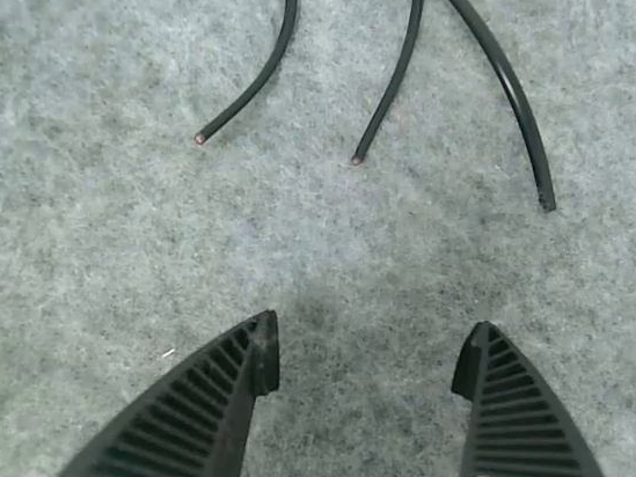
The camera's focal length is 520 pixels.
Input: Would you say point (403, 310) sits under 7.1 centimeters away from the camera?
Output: No.
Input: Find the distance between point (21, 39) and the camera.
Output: 15.7 centimeters.
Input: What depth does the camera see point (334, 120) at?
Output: 17.1 centimeters.
